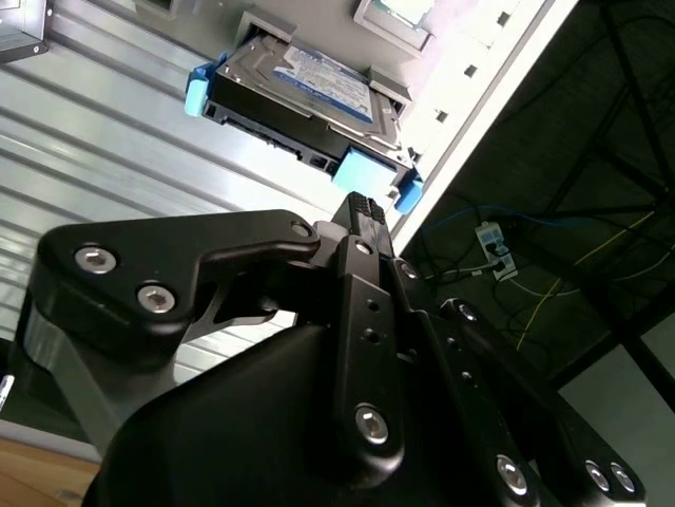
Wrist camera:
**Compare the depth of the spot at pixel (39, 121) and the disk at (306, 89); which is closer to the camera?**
The disk at (306, 89)

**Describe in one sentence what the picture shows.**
A black robot gripper is reaching towards a hard drive with light blue clips, beside a ridged metal surface, with loose cables on the dark floor to the right.

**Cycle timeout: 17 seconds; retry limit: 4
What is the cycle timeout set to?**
The cycle timeout is set to 17 seconds.

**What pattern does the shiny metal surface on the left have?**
Parallel ridges

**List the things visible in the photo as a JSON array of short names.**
["black robot gripper", "hard drive", "blue clips", "ridged metal surface", "cables", "small white box with cables", "screws"]

